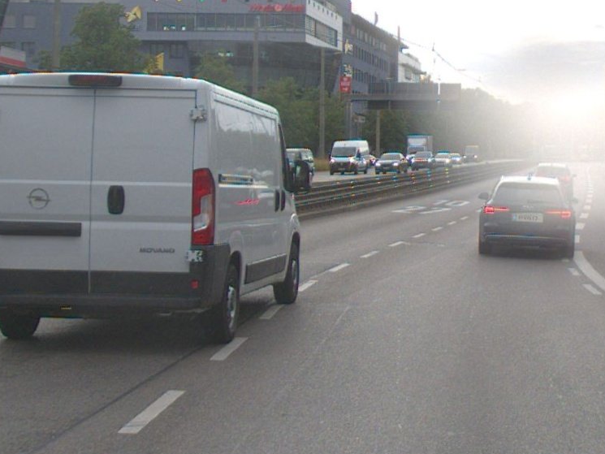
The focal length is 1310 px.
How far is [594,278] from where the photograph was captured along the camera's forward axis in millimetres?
20479

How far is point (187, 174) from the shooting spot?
10370 mm

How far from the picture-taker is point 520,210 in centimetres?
2285

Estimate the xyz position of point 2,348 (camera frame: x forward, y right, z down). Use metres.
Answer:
(11.46, -2.46, 0.94)

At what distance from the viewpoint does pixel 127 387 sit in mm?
9847

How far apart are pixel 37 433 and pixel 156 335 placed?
3085 mm

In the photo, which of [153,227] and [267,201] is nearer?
[153,227]

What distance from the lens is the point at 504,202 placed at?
22.9 m

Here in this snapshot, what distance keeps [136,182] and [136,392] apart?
164 cm

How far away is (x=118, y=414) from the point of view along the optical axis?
881cm

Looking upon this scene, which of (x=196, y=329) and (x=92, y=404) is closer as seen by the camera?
(x=92, y=404)

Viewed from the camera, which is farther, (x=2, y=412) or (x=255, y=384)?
(x=255, y=384)

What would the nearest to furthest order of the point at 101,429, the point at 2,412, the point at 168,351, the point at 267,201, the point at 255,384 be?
the point at 101,429
the point at 2,412
the point at 255,384
the point at 168,351
the point at 267,201

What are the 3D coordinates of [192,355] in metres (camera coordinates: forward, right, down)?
(10.62, -0.85, 0.96)

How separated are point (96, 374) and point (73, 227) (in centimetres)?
109

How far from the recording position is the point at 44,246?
1061cm

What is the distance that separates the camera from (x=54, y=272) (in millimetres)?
10591

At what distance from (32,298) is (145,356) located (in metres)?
1.32

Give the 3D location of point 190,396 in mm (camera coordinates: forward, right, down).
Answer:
(9543, -776, 1132)

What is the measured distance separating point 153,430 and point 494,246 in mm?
15498

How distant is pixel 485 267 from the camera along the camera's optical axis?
22.7 metres

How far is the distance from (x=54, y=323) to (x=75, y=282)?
0.33m

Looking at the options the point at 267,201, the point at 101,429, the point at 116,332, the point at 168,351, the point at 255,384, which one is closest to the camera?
the point at 101,429
